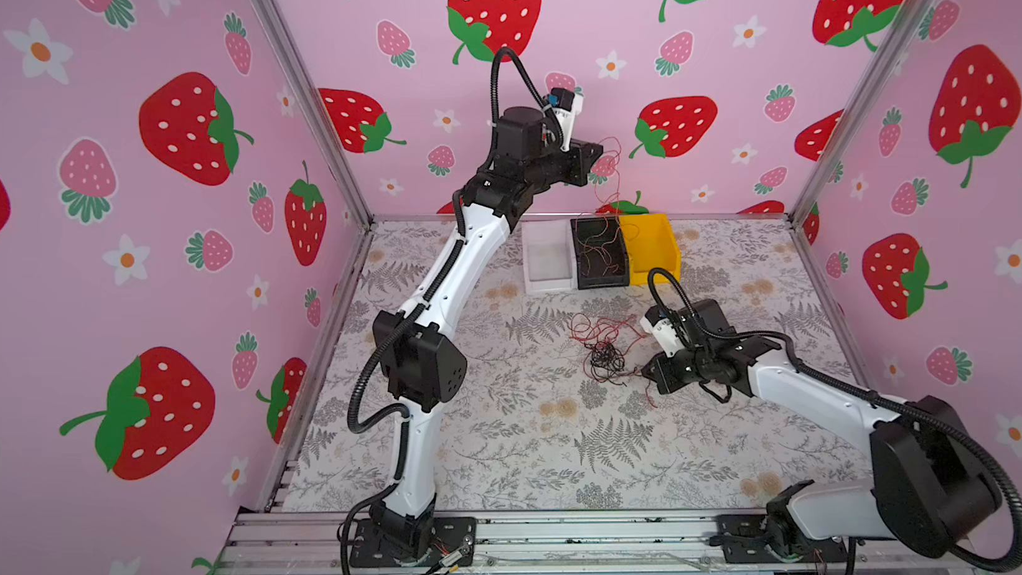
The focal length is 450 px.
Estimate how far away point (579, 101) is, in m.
0.715
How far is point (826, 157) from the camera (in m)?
1.116
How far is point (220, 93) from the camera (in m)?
0.743
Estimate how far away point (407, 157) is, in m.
1.114
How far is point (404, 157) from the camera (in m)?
1.111
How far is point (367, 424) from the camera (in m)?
0.500
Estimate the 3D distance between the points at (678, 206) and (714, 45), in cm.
44.2
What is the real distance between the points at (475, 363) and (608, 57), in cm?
69.9
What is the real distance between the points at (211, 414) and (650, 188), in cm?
103.1
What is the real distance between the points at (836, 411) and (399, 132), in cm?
100.7
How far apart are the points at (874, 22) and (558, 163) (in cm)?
71.6
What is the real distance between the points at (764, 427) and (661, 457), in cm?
21.3
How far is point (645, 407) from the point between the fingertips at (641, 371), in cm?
8.3
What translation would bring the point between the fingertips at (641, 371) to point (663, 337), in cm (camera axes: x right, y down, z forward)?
2.8, -7.7, -6.5
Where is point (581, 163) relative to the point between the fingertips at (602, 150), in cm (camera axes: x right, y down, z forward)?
-4.3, 4.3, -8.8
